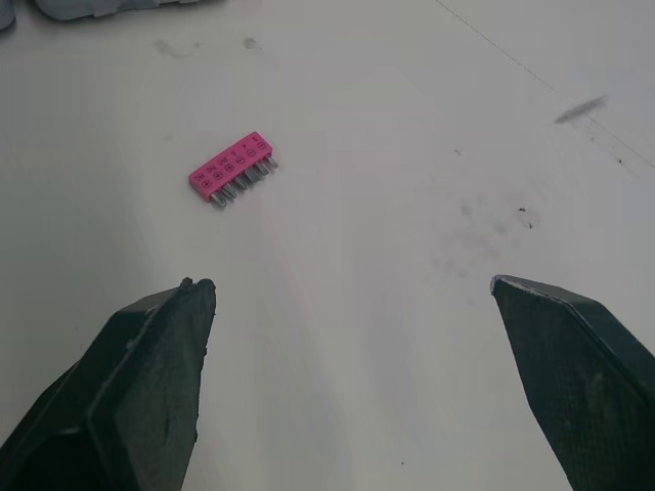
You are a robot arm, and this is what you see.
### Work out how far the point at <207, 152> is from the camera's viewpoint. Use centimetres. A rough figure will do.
20 centimetres

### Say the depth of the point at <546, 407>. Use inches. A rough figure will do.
3 inches

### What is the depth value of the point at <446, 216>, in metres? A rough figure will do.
0.21 metres

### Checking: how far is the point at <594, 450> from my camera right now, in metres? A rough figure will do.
0.06 metres

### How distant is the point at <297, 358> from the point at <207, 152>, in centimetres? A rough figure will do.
11 centimetres

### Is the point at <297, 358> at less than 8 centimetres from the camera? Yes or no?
No

